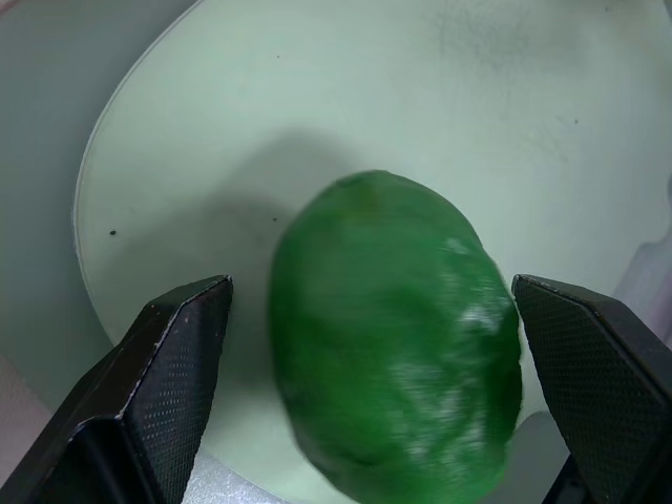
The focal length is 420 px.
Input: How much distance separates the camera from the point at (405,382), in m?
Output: Maybe 0.070 m.
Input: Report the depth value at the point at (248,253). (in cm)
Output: It's about 11.4 cm away.
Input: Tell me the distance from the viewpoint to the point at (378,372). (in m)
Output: Roughly 0.070 m from the viewpoint.
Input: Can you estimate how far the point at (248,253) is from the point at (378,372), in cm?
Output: It comes to 5.8 cm.
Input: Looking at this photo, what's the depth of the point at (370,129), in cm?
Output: Close to 14.0 cm.
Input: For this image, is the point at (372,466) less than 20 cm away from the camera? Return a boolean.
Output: true
